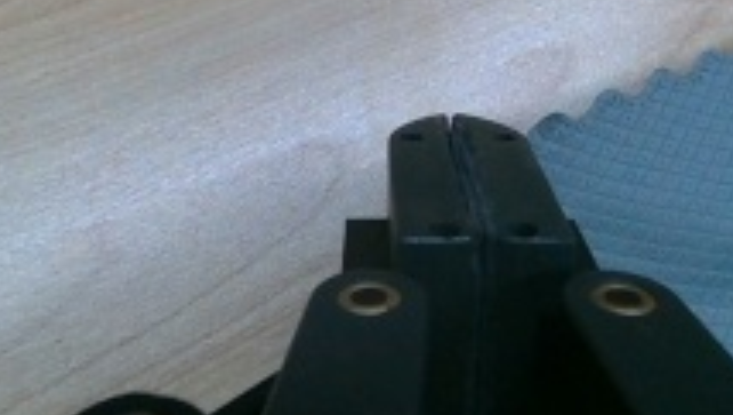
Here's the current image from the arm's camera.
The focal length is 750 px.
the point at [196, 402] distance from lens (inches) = 4.8
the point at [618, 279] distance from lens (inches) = 3.1
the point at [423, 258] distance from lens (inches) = 3.2
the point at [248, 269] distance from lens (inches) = 5.1
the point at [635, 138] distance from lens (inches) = 5.1
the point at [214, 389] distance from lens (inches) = 4.9
